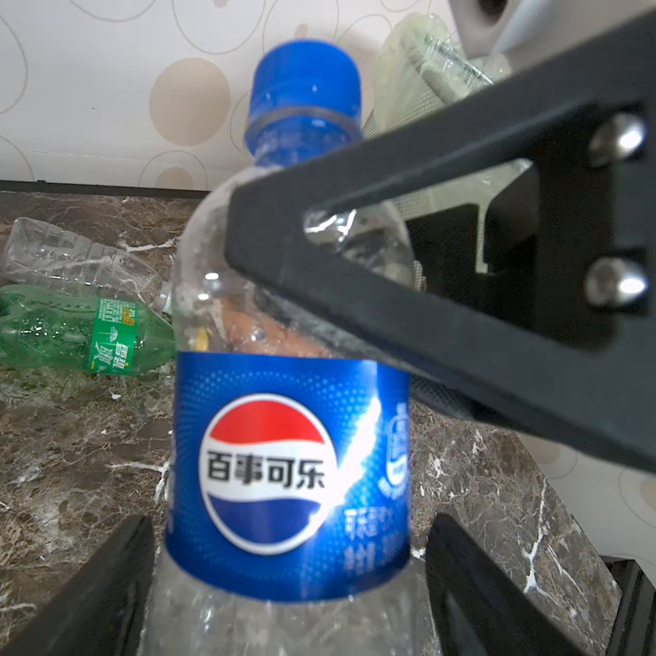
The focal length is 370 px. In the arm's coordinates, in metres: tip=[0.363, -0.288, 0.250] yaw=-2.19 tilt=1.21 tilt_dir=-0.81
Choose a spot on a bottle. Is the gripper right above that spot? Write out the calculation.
Bottle: at (280, 471)
Spot straight below the gripper: (285, 540)
Error right in the picture ~ -0.017 m
Error up in the picture ~ 0.003 m
Picture right, in the arm's axes = (cos(yaw), sin(yaw)) = (cos(-2.19), sin(-2.19)) = (-0.580, -0.814)
Picture up, in the arm's axes = (-sin(yaw), cos(yaw)) = (0.814, -0.580)
Move = error right * picture right + error up * picture up = -0.017 * (-0.580, -0.814) + 0.003 * (0.814, -0.580) = (0.012, 0.012) m
Goal = tip + move = (0.363, -0.288) + (0.012, 0.012) = (0.375, -0.276) m
Distance to move = sqrt(0.012**2 + 0.012**2) = 0.017 m
Lined up (within 0.02 m)? 0.017 < 0.02, so yes
